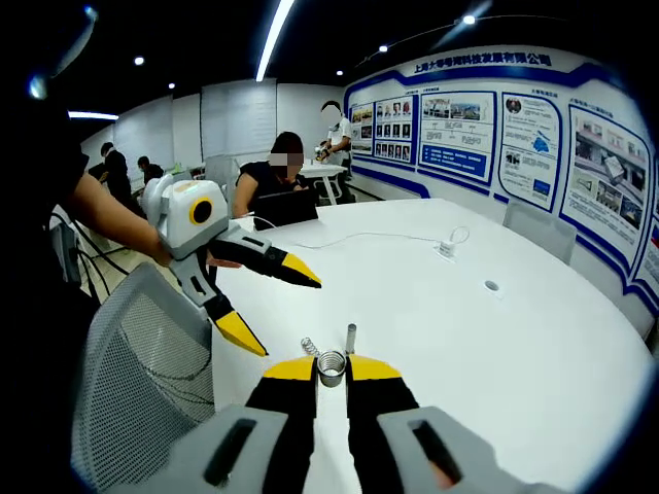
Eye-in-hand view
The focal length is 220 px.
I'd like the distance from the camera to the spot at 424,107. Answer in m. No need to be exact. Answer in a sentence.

I'd say 2.2m.

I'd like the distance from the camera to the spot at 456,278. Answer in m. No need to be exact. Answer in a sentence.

I'd say 0.5m.

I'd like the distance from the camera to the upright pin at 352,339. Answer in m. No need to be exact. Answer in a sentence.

I'd say 0.3m.

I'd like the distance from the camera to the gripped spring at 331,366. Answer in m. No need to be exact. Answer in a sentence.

I'd say 0.1m.

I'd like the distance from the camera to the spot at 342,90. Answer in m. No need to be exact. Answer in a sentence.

I'd say 4.0m.

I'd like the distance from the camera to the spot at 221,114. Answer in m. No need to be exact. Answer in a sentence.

I'd say 3.3m.

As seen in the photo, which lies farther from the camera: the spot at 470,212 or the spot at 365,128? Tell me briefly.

The spot at 365,128, I'd say.

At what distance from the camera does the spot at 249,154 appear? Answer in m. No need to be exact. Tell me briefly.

Depth: 4.0m.

